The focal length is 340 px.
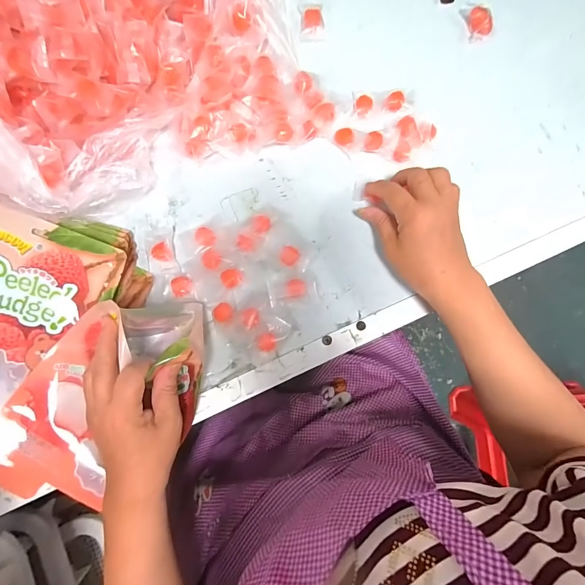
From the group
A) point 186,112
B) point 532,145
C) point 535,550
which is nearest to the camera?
point 535,550

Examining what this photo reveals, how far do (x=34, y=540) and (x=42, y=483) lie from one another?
6.03 inches

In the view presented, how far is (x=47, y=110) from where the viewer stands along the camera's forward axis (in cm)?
32.2

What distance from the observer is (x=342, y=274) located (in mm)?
367

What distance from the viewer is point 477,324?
309 millimetres

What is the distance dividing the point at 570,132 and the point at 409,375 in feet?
1.13

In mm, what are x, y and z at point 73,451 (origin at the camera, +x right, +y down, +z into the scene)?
(-204, 148, 316)

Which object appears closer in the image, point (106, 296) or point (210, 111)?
point (106, 296)

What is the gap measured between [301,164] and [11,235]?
0.973ft

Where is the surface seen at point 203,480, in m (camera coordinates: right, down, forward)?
(-0.110, 0.233, 0.421)

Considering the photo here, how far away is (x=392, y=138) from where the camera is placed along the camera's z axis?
0.38m

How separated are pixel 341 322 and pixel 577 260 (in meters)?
1.11

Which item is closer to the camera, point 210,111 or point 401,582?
point 401,582

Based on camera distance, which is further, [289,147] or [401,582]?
[289,147]

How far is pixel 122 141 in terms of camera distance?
0.34 m

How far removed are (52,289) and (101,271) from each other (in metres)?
0.05

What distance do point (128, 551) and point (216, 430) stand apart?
220 mm

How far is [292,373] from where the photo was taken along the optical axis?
34.8 centimetres

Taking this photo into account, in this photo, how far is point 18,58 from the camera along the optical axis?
302 mm

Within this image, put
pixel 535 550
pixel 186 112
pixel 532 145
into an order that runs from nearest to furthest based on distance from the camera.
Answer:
1. pixel 535 550
2. pixel 186 112
3. pixel 532 145

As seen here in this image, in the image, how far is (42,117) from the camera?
321 mm

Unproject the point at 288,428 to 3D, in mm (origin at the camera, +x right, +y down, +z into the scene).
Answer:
(-5, 165, 413)

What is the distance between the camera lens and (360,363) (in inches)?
16.45
